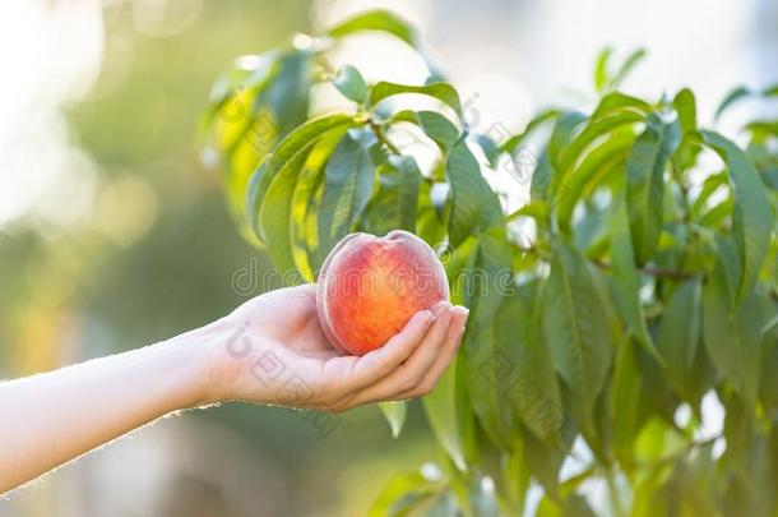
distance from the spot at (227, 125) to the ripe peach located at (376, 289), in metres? 0.329 m
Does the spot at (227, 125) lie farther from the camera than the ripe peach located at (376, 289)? yes
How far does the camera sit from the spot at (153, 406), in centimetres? 95.7 cm
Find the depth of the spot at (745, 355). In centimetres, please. 106.1 cm
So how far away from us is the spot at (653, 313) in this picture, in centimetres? 115.9 cm
